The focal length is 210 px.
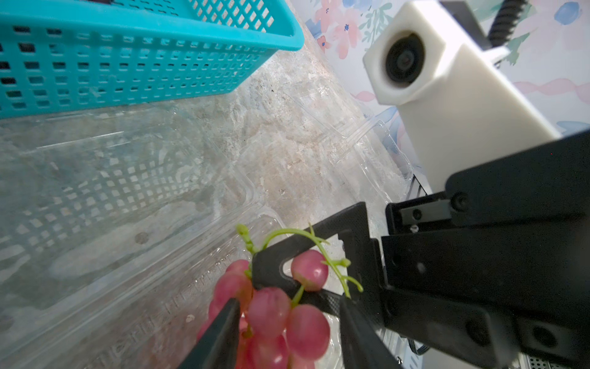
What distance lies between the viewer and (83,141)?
0.161 meters

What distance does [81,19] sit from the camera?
0.089 metres

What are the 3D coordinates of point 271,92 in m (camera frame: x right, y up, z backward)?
(-0.030, 0.140, -0.323)

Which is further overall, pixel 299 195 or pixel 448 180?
pixel 299 195

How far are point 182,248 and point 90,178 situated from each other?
8.3 cm

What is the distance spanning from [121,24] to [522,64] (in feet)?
1.975

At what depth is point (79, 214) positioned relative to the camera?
145mm

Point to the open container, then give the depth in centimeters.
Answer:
(143, 287), 15.0 centimeters

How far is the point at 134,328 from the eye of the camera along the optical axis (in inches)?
5.50

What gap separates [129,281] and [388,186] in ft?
1.460

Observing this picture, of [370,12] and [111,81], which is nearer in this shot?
[111,81]

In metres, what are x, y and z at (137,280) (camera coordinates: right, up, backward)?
(-0.111, -0.063, -0.150)

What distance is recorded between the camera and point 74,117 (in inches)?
6.41

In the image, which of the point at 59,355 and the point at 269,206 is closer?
the point at 59,355

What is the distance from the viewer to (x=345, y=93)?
0.490 metres

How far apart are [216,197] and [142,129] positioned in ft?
0.286

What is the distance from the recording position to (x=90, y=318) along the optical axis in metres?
0.130

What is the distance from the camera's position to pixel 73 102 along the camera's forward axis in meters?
0.149
